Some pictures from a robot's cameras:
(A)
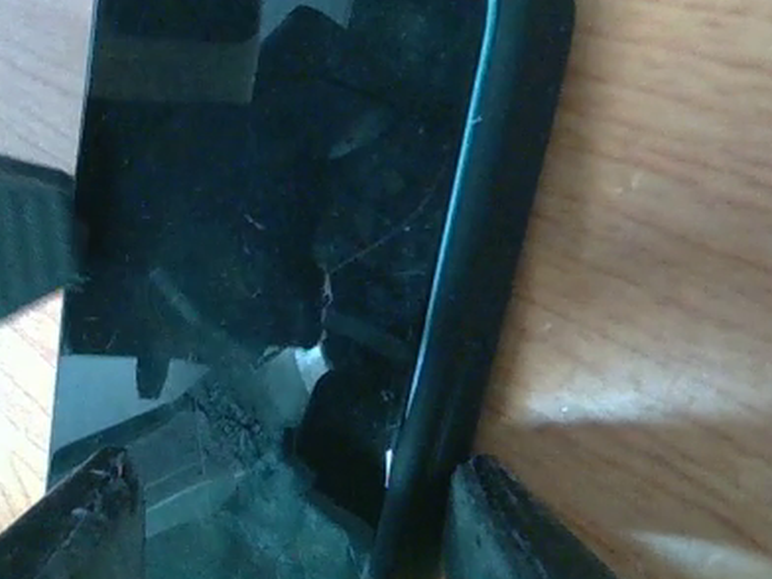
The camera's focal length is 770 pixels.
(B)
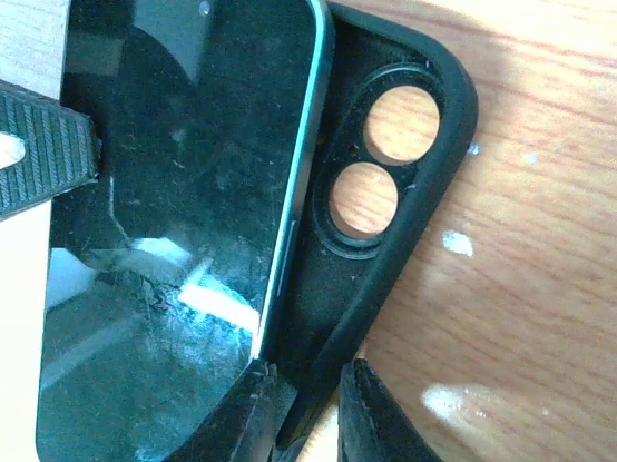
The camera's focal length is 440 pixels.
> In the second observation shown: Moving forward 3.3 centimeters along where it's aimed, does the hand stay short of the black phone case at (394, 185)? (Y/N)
N
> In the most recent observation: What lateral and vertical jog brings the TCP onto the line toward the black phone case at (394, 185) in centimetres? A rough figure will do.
2 right and 4 up
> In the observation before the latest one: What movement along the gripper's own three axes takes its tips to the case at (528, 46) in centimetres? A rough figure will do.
2 right, 5 up and 1 forward
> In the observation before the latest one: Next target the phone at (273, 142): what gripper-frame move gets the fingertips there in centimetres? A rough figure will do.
0 left, 4 up and 2 forward
